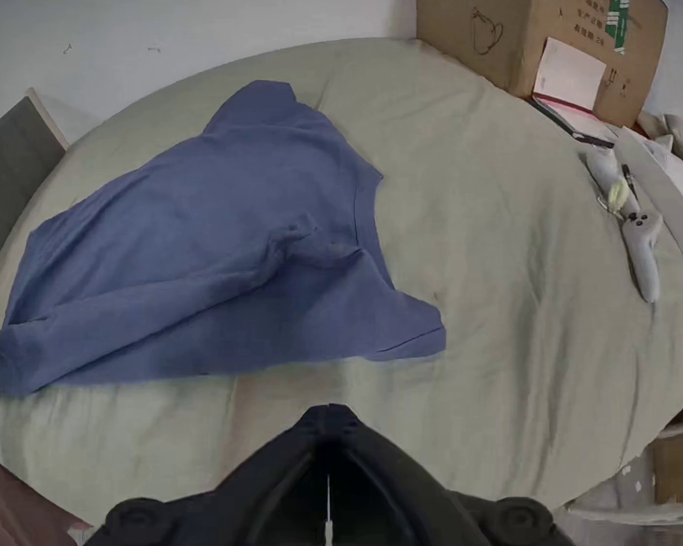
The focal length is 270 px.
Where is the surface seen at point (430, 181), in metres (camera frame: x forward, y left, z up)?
(0.265, -0.091, 0.095)

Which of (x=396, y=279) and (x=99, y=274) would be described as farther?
(x=99, y=274)

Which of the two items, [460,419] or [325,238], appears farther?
[325,238]

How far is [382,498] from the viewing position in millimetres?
52

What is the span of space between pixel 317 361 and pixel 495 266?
160 millimetres

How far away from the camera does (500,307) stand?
0.186 metres

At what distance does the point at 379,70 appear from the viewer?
47.5cm

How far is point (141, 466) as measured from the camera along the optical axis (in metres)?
0.134

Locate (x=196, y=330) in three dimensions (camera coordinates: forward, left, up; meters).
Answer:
(0.186, 0.110, -0.042)

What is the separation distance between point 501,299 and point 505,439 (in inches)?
4.02

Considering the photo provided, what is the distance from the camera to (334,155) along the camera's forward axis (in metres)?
0.283

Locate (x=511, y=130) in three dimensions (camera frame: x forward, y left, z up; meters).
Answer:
(0.329, -0.255, 0.217)

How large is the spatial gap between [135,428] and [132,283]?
5.72 inches

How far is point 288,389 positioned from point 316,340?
3.8 cm

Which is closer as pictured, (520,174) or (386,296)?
(386,296)

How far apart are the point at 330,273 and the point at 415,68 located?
21.95 inches

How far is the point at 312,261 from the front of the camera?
209mm

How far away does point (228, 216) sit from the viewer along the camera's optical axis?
0.257 metres

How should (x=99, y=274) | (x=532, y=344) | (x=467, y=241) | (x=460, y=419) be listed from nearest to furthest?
(x=460, y=419)
(x=532, y=344)
(x=467, y=241)
(x=99, y=274)

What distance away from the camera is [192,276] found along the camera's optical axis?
221 millimetres

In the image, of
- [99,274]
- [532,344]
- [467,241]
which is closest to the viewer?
[532,344]

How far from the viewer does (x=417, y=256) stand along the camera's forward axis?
0.214 metres

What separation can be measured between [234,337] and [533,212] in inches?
11.79
